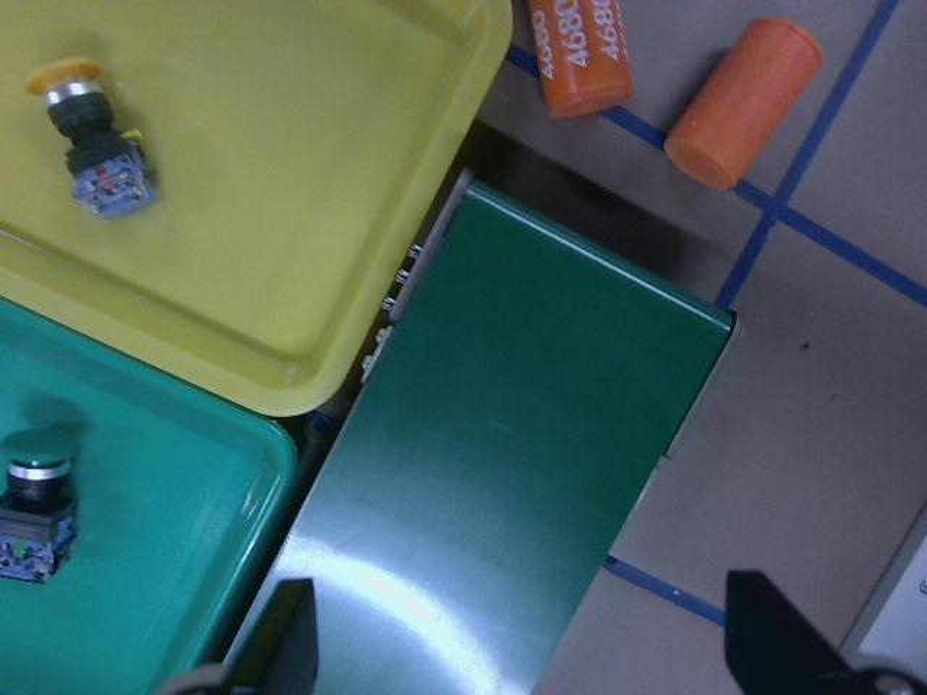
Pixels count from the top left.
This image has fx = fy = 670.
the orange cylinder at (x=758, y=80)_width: 1.7 inches
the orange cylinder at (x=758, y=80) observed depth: 13.7 inches
